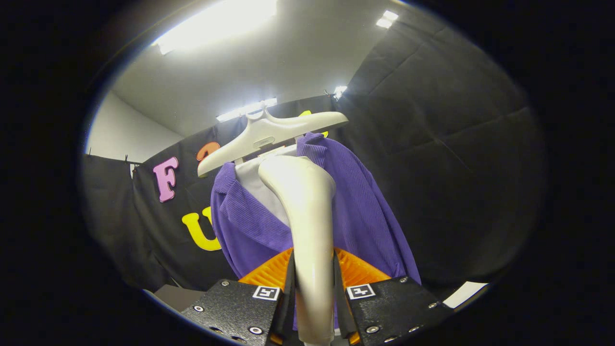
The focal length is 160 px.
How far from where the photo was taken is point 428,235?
54.0 centimetres

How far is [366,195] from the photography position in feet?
0.863

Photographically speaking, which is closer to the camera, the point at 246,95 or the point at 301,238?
the point at 301,238

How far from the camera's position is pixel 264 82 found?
5.999 feet

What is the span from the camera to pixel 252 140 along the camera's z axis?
306 mm

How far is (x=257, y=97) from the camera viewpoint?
218.9 cm

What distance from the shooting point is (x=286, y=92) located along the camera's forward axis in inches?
92.11

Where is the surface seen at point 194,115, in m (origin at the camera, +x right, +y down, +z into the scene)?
(-1.863, -1.178, 1.785)

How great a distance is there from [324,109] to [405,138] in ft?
2.175

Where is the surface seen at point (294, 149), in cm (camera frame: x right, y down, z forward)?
(-3.1, -6.4, 28.2)

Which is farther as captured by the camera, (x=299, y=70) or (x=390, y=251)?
(x=299, y=70)

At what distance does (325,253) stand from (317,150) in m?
0.201

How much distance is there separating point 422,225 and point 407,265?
0.462 metres

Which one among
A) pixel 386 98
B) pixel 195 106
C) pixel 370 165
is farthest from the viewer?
pixel 195 106

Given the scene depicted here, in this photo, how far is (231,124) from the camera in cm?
92.2

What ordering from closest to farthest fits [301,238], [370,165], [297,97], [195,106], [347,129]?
[301,238] → [370,165] → [347,129] → [195,106] → [297,97]

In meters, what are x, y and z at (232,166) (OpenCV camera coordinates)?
(-0.152, -0.028, 0.276)

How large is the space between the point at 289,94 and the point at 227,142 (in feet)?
6.991

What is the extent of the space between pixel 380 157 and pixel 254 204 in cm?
73.8

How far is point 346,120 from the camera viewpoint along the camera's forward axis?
1.100ft

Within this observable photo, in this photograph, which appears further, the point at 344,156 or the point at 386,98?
the point at 386,98

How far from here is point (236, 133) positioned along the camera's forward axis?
35.92 inches

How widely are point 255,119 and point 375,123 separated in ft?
2.205
